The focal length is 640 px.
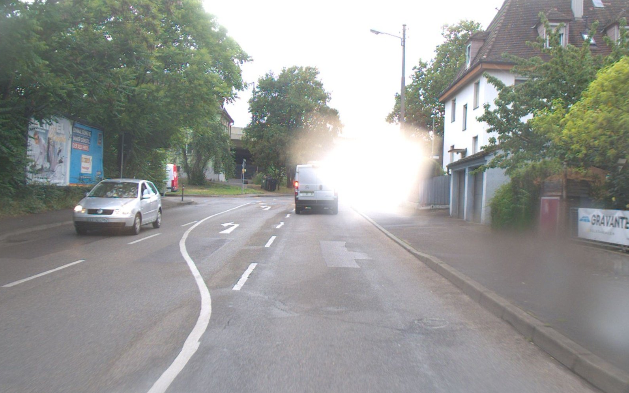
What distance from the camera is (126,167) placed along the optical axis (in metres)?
32.1

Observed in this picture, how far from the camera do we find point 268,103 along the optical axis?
74.7 meters

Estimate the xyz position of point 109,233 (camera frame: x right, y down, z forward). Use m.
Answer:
(-5.56, 0.96, 17.33)

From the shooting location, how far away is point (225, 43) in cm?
3452

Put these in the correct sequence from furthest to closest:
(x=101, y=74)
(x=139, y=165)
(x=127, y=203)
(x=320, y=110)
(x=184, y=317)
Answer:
(x=320, y=110) → (x=139, y=165) → (x=101, y=74) → (x=127, y=203) → (x=184, y=317)

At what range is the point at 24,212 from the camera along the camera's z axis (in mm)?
20026

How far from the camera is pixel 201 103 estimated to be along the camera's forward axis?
28.3 metres

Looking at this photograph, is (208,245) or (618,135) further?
(208,245)

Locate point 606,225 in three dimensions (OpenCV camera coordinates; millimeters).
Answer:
(5261, 492, 11426)

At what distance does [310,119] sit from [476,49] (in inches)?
1485

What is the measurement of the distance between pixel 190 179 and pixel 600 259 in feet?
186

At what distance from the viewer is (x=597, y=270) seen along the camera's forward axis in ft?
34.4

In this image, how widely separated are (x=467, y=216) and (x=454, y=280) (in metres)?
16.7

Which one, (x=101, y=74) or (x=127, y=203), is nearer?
(x=127, y=203)

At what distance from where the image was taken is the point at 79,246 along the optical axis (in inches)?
576

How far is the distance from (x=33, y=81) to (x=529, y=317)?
623 inches

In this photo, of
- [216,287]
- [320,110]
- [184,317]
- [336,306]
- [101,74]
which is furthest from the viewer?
[320,110]

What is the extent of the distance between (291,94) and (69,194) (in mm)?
50703

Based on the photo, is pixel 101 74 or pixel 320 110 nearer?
pixel 101 74

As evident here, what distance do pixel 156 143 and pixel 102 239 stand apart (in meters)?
17.8

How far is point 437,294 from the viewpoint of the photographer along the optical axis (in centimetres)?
879

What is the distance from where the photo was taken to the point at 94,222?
17.3 m

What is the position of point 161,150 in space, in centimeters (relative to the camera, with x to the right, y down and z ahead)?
(-822, -235, 3431)
